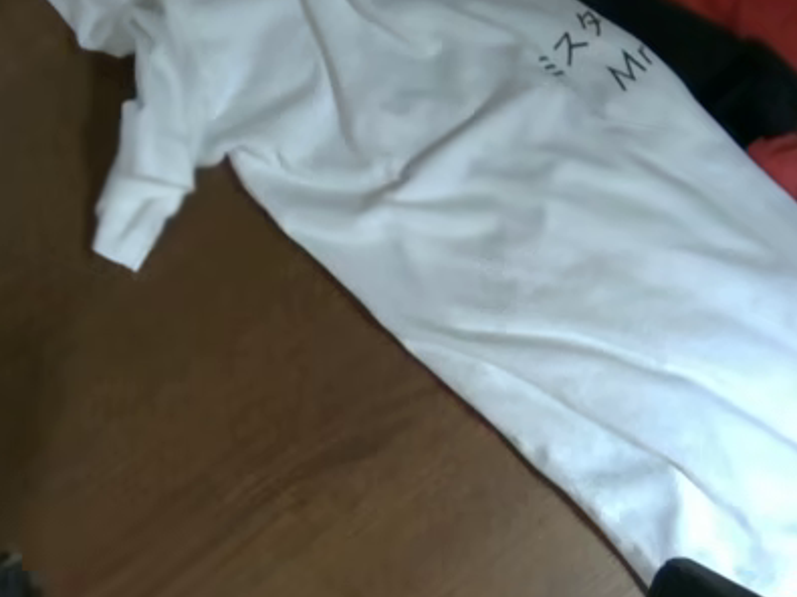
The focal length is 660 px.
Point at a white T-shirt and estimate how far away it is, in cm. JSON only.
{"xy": [469, 142], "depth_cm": 30.9}
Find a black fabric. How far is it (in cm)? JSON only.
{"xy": [755, 93], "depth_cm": 31.5}
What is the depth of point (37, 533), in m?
0.309
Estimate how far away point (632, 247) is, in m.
0.298
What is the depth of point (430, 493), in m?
0.309
